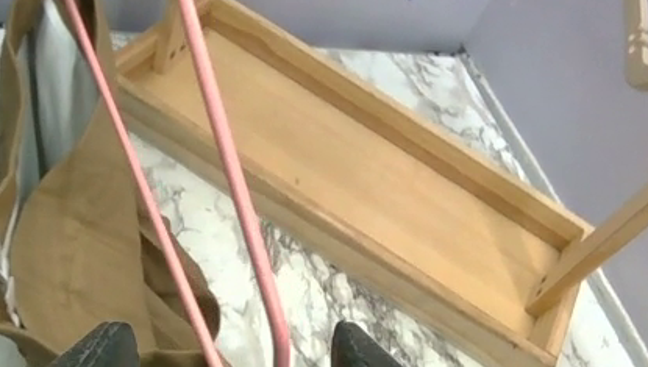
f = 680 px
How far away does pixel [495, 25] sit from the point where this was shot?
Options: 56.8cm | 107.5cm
107.5cm

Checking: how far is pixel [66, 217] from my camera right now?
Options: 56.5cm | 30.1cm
30.1cm

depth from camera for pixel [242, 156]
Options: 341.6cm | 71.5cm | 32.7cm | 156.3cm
71.5cm

